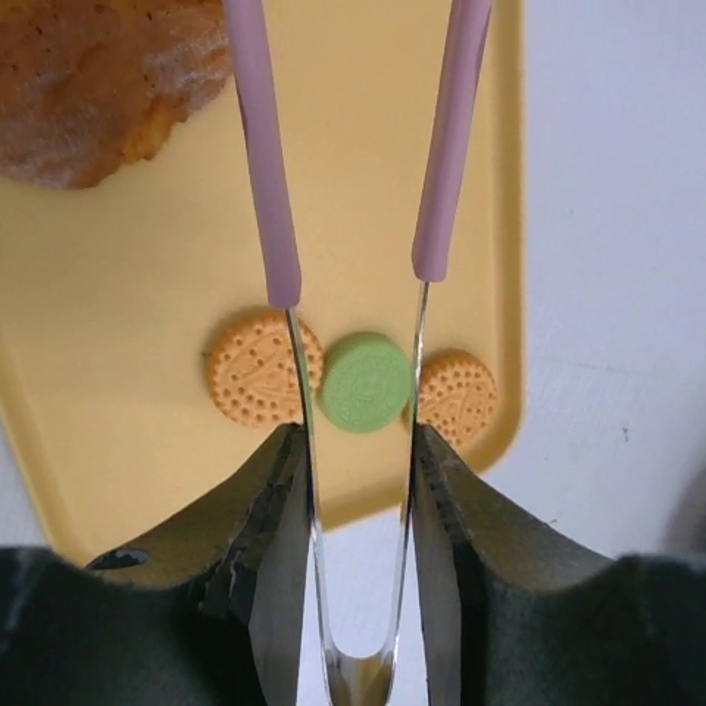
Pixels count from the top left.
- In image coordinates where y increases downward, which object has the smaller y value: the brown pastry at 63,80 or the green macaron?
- the brown pastry
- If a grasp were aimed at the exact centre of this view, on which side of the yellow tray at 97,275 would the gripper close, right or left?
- right
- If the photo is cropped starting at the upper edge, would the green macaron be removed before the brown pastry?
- no
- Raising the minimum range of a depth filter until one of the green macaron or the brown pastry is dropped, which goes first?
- the brown pastry
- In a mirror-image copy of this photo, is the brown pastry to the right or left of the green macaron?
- right
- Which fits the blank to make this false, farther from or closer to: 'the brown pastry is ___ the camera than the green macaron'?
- farther from
